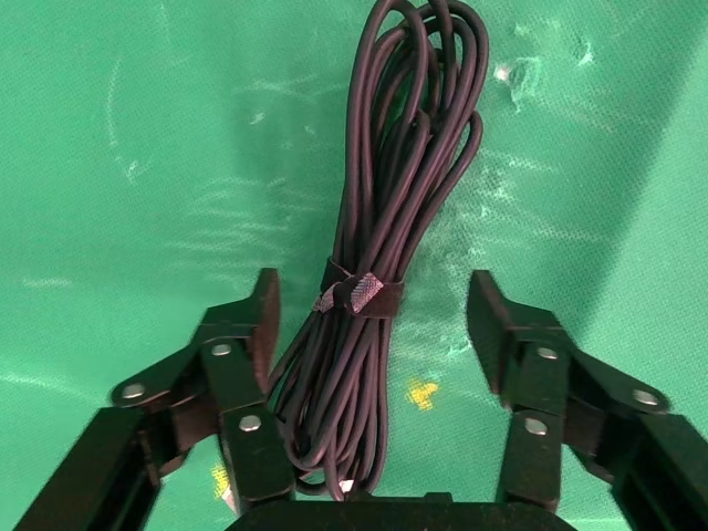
Give the 3D distance separating the small strap at column 363, row 294 and pixel column 429, row 374.
Answer: Around 67 mm.
Can you tell how far pixel column 427, row 329 is from the camera?
Answer: Pixel column 427, row 329 sits about 191 mm away.
Camera-to-pixel column 429, row 374 range?
Answer: It's 199 mm away.
Camera distance of the small strap at column 363, row 294?
Answer: Close to 150 mm.
